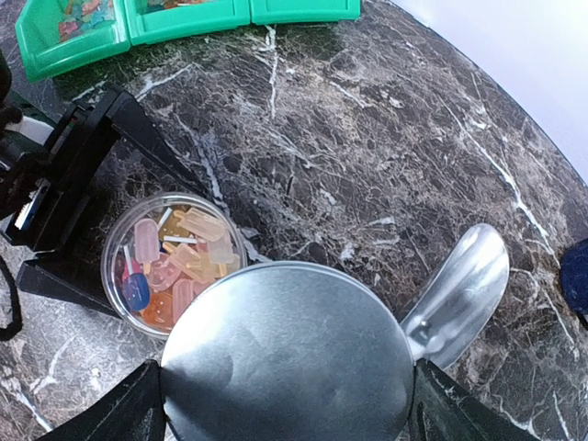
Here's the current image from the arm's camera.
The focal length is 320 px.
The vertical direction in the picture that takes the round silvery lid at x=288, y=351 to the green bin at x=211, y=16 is up.
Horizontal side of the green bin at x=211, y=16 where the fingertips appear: right
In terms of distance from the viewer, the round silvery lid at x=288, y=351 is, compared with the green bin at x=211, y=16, closer.
